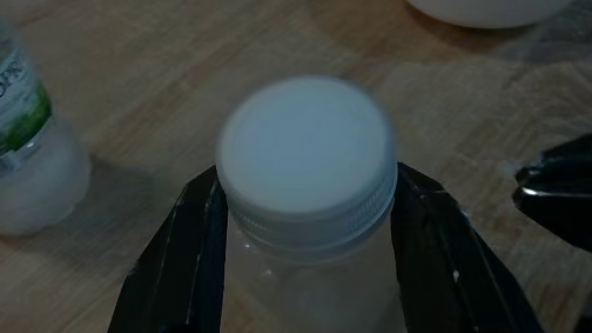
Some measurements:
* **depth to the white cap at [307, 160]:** 9 centimeters.
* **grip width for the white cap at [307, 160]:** 3 centimeters.
